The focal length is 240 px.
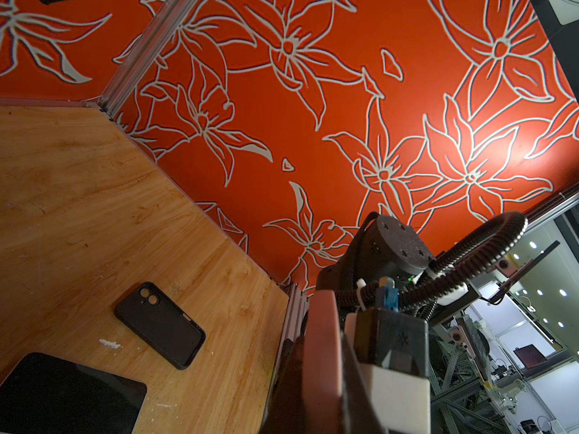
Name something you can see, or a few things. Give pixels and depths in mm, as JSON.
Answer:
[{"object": "black empty case", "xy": [159, 324], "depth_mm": 453}, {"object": "flat black slab", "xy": [61, 394], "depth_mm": 325}]

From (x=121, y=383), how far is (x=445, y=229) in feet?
2.674

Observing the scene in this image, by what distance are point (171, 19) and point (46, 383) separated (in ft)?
2.320

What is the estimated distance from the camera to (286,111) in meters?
0.667

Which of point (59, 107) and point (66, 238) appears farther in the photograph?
point (59, 107)

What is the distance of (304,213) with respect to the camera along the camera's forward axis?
2.515ft

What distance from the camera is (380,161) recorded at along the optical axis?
26.41 inches

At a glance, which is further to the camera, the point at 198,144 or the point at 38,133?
the point at 198,144

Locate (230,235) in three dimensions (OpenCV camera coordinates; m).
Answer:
(-0.190, 0.057, 0.838)

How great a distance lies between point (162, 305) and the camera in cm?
47.8

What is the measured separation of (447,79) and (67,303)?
85.9 centimetres

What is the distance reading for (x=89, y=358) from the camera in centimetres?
36.8

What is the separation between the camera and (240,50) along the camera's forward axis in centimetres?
63.3

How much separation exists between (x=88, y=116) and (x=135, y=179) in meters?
0.177

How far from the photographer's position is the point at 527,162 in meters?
0.603

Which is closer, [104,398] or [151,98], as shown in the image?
[104,398]

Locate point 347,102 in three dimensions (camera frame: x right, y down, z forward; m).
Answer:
(0.158, -0.287, 0.631)

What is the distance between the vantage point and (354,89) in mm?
617
